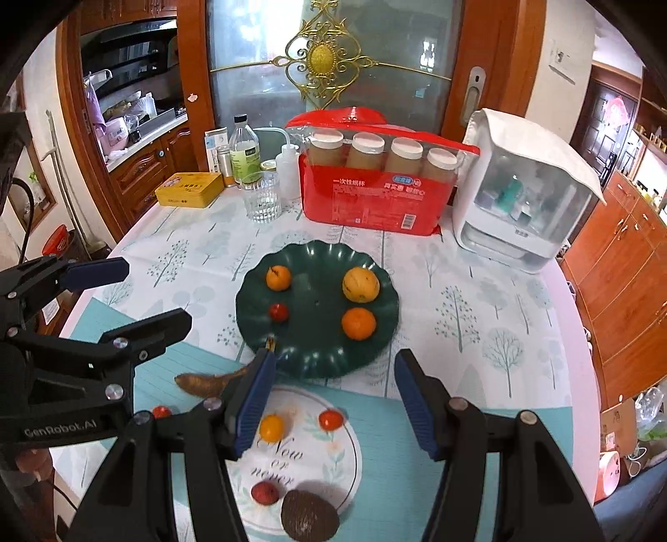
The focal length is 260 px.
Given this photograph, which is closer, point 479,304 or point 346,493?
point 346,493

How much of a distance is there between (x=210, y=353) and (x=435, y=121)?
0.67 m

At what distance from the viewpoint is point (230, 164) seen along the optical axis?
0.56m

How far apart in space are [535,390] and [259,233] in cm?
59.7

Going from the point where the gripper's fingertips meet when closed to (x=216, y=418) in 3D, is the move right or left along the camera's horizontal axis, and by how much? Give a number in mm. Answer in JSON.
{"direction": "left", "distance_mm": 39}

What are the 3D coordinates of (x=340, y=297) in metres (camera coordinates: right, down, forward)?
(0.009, 0.017, 0.398)

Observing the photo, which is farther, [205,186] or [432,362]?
[205,186]

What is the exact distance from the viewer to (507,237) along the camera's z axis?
0.41 m

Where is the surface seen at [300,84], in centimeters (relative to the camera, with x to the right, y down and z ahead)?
(-8.2, -49.1, 47.1)

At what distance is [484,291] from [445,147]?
0.27 meters

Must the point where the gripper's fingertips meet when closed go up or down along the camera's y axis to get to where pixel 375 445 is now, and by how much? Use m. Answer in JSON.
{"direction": "down", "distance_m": 0.161}

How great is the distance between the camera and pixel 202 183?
21.29 inches

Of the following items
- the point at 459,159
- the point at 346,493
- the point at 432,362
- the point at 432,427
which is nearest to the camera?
the point at 432,427

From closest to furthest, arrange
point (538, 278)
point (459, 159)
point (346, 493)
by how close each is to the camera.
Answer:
point (346, 493)
point (459, 159)
point (538, 278)

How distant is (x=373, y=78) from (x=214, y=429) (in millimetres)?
645

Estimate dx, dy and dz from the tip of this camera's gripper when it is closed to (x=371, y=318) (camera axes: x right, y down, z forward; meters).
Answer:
(0.049, 0.007, 0.212)

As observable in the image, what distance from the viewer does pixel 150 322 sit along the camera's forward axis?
9.6 cm

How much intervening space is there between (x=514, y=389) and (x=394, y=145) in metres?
0.45

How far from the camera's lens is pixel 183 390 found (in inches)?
10.83

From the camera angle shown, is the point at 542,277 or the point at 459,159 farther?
the point at 542,277

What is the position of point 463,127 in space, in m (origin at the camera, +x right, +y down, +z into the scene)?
(0.303, -0.375, 0.457)

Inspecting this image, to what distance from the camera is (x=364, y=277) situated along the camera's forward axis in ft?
1.20

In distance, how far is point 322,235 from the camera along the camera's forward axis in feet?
1.63

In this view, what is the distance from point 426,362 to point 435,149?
13.83 inches

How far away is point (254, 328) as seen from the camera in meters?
0.34

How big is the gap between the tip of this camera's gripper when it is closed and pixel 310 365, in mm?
204

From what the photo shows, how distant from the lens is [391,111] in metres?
0.49
